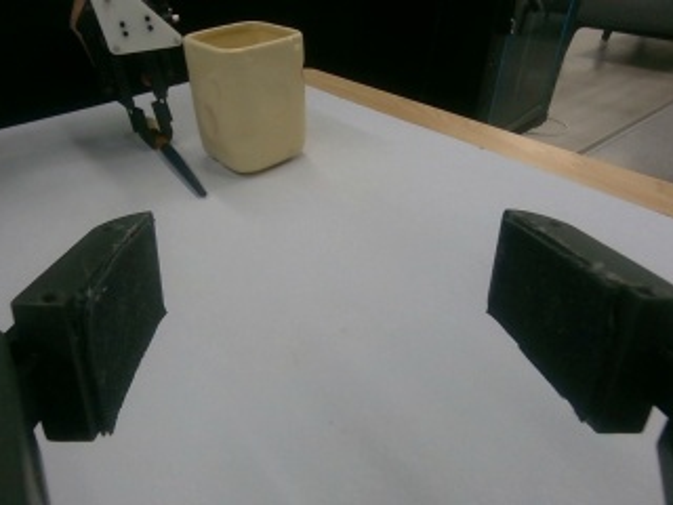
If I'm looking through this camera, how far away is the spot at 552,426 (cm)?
Approximately 22.1cm.
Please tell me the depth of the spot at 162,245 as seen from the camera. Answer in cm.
Approximately 33.2cm.
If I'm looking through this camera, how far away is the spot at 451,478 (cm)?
Approximately 19.9cm.
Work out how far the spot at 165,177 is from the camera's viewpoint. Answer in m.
Approximately 0.413m.
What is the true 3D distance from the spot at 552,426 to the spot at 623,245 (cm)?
Approximately 17.3cm.
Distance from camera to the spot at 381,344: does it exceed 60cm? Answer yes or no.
No.
